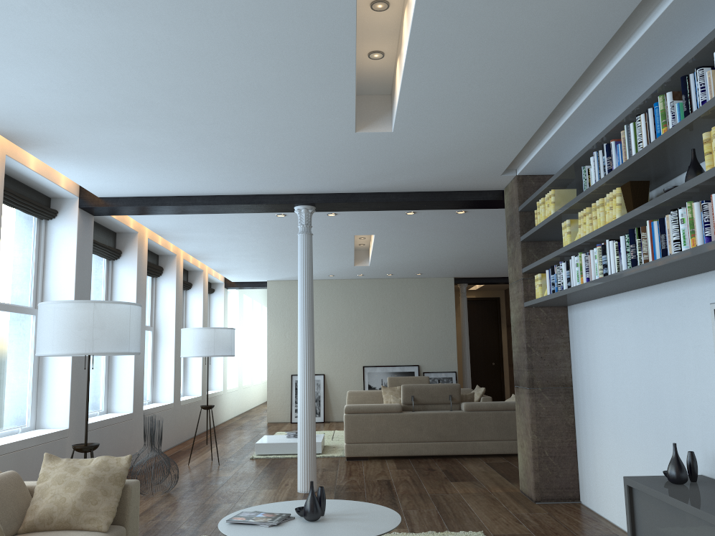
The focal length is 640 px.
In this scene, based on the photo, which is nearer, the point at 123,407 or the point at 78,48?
the point at 78,48

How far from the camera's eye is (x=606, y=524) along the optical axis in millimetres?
4916

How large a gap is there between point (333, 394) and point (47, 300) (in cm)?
779

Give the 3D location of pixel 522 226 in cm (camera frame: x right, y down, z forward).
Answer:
(155, -39, 599)

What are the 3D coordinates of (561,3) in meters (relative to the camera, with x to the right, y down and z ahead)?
(0.99, -1.29, 3.11)

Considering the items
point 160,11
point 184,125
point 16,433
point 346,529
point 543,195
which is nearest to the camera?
point 160,11

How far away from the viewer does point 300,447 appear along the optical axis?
249 inches

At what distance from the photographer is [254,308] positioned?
19.5m

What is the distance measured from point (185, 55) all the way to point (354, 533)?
2.74m

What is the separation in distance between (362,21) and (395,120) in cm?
91

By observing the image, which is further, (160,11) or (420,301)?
(420,301)

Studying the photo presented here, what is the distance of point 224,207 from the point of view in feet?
21.8

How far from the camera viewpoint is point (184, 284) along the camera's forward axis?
11.4 metres

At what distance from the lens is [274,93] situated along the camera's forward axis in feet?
13.4

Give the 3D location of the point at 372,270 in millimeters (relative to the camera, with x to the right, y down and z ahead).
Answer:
(286, 42, 12380)

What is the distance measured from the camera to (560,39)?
11.3ft

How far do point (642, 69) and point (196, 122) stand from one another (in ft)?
9.71

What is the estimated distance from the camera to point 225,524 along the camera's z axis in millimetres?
3513

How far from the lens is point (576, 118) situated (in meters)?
4.63

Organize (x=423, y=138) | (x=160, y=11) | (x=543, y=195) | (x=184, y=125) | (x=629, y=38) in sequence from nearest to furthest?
(x=160, y=11)
(x=629, y=38)
(x=184, y=125)
(x=423, y=138)
(x=543, y=195)

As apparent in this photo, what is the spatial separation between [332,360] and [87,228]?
7.48 metres

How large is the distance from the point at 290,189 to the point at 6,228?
2646mm

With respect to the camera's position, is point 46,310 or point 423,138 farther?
point 423,138
